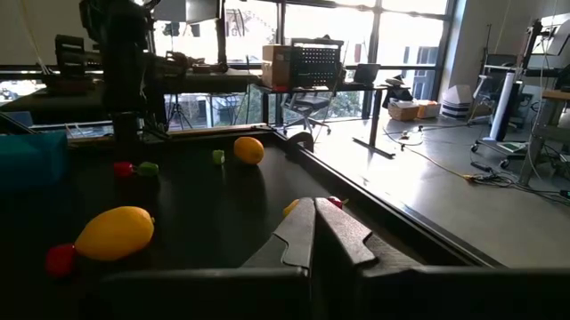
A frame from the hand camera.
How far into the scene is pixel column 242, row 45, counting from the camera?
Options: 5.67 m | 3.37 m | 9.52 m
3.37 m
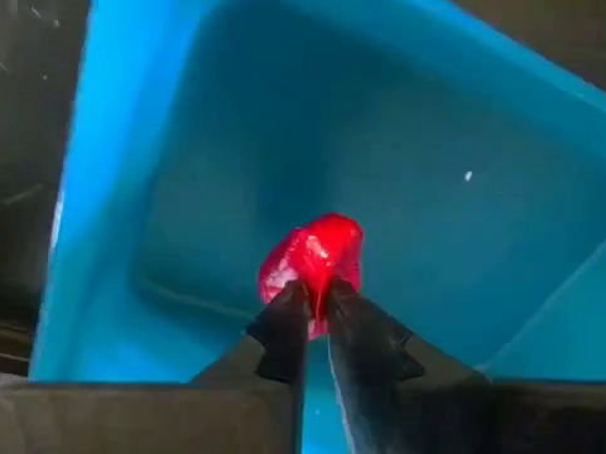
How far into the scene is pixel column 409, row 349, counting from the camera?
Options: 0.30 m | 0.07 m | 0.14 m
0.07 m
